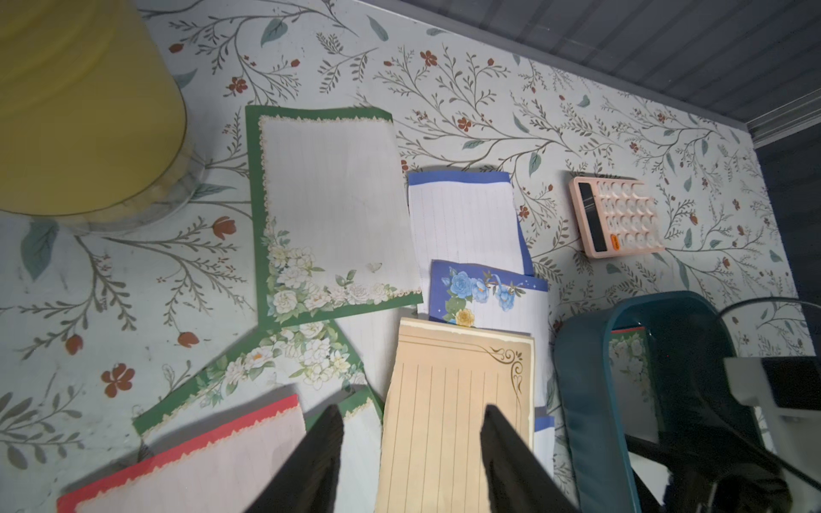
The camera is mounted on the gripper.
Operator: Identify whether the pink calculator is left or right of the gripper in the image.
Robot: right
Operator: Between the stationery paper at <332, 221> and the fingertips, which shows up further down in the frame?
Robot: the fingertips
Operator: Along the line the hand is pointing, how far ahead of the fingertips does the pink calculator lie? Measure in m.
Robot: 0.253
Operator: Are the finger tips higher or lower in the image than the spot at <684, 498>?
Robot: higher
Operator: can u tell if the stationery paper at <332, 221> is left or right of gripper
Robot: left
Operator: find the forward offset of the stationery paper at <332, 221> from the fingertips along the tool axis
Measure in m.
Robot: 0.159
